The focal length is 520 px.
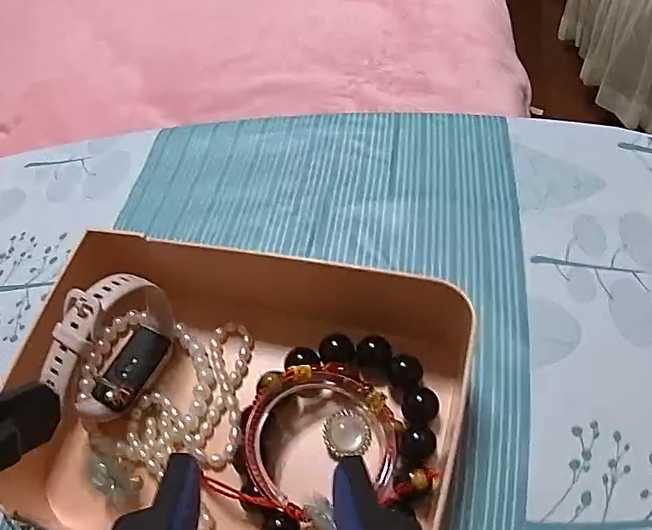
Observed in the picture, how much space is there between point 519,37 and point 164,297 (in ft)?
5.64

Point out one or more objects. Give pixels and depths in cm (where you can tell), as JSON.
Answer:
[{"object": "pale watch", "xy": [119, 357], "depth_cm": 22.6}, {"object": "round table", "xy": [625, 357], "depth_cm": 21.0}, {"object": "blue flower earring", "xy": [115, 472], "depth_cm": 20.0}, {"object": "pink tray", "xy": [465, 357], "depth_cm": 17.8}, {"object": "pearl necklace", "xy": [195, 400]}]

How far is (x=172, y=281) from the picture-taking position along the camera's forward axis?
0.23 metres

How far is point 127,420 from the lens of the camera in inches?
8.28

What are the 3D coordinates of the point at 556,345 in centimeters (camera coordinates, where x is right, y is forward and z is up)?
(10.5, 21.8, -3.3)

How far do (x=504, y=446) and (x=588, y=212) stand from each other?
0.468ft

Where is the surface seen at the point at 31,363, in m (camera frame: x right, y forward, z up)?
(-0.126, 0.194, -0.039)

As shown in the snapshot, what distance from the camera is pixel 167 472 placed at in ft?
0.34

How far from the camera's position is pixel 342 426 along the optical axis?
0.666 ft

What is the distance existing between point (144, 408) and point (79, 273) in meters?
0.07

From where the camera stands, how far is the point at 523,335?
0.732 ft

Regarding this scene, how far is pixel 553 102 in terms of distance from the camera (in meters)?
1.32

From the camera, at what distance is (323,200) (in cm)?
28.5

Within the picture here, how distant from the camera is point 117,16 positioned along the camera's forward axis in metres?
0.83

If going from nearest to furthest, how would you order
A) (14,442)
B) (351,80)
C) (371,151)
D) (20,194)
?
(14,442) < (371,151) < (20,194) < (351,80)

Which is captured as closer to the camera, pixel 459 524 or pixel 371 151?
pixel 459 524

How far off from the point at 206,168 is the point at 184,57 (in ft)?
1.43

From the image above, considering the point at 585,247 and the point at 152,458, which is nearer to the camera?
the point at 152,458
